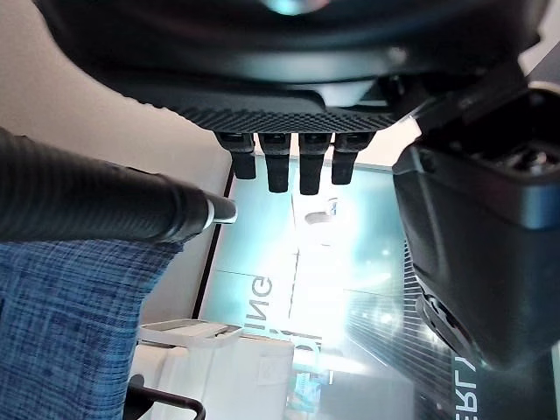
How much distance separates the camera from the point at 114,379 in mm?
145

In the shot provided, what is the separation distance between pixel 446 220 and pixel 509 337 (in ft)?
0.11

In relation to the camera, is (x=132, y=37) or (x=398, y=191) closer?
(x=132, y=37)

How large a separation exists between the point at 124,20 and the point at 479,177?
7.8cm

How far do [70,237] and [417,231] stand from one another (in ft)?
0.29

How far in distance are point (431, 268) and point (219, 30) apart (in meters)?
0.08

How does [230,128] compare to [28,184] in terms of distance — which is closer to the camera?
[28,184]

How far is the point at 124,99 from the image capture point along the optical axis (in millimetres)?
878

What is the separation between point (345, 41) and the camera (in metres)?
0.05

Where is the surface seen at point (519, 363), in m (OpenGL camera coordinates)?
(0.063, -0.040, -0.074)

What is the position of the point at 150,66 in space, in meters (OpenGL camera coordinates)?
(-0.027, 0.029, -0.050)

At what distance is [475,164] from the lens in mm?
62

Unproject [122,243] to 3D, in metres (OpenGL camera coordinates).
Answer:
(-0.101, -0.014, -0.154)

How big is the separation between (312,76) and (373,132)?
0.133 feet

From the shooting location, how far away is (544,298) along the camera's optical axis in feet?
0.21

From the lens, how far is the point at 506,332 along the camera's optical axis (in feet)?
0.23

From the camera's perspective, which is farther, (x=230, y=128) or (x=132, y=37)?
(x=230, y=128)

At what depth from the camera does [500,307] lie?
0.07 m

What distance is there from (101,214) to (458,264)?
0.291 ft

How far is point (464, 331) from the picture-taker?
8.2 cm

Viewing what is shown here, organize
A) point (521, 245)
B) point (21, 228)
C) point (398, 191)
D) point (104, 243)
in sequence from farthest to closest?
1. point (104, 243)
2. point (398, 191)
3. point (521, 245)
4. point (21, 228)

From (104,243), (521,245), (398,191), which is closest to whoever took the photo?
(521,245)

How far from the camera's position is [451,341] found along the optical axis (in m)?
0.09
